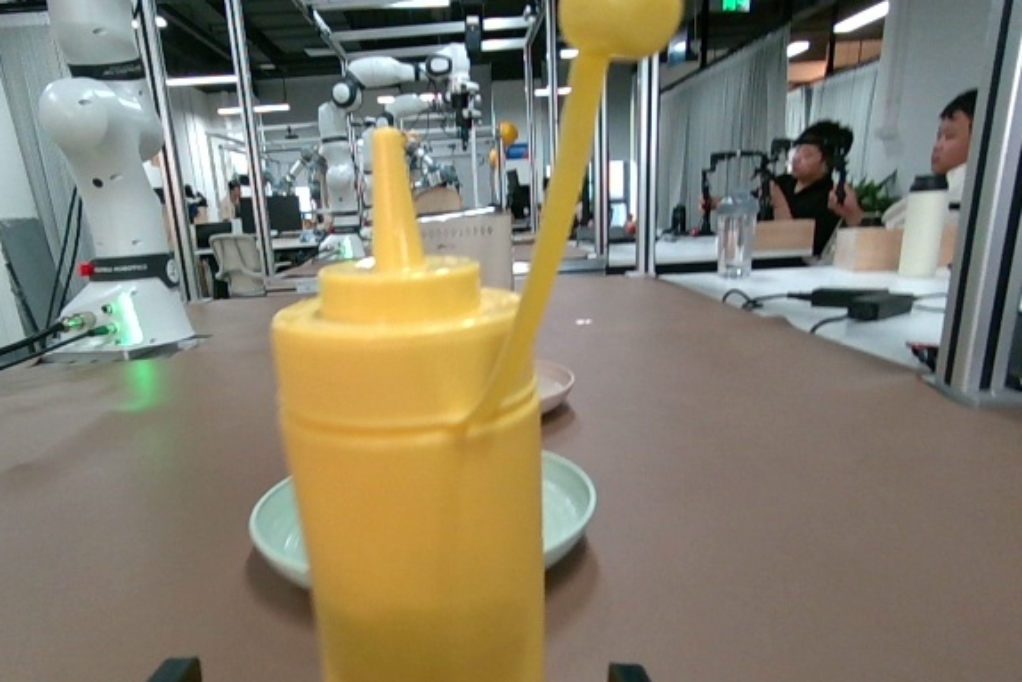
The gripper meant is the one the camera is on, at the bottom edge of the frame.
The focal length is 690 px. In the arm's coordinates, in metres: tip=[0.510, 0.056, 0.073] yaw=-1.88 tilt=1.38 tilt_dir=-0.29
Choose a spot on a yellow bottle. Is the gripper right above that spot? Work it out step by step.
Yellow bottle: at (419, 503)
Going straight down, the gripper lands at: (411, 677)
Error right in the image ≈ 0.006 m
Error up in the image ≈ -0.003 m
Image right, in the arm's axes = (cos(yaw), sin(yaw)) = (cos(-1.88), sin(-1.88)) = (-0.304, -0.953)
Image up, in the arm's axes = (-sin(yaw), cos(yaw)) = (0.953, -0.304)
Move = error right × image right + error up × image up = 0.006 × (-0.304, -0.953) + (-0.003) × (0.953, -0.304) = (-0.005, -0.005) m
Target = tip + move = (0.510, 0.056) + (-0.005, -0.005) = (0.505, 0.051) m
Length of the move = √((-0.005)² + (-0.005)²) = 0.007 m
Lined up (within 0.02 m)? 0.007 < 0.02, so yes
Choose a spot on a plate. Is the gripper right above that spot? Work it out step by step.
Plate: at (568, 490)
Going straight down, the gripper lands at: (411, 677)
Error right in the image ≈ 0.077 m
Error up in the image ≈ 0.255 m
Image right, in the arm's axes = (cos(yaw), sin(yaw)) = (cos(-1.88), sin(-1.88)) = (-0.304, -0.953)
Image up, in the arm's axes = (-sin(yaw), cos(yaw)) = (0.953, -0.304)
Move = error right × image right + error up × image up = 0.077 × (-0.304, -0.953) + 0.255 × (0.953, -0.304) = (0.220, -0.151) m
Target = tip + move = (0.510, 0.056) + (0.220, -0.151) = (0.730, -0.095) m
Length of the move = √(0.220² + (-0.151)²) = 0.267 m
Lined up (within 0.02 m)? 0.267 ≥ 0.02, so no
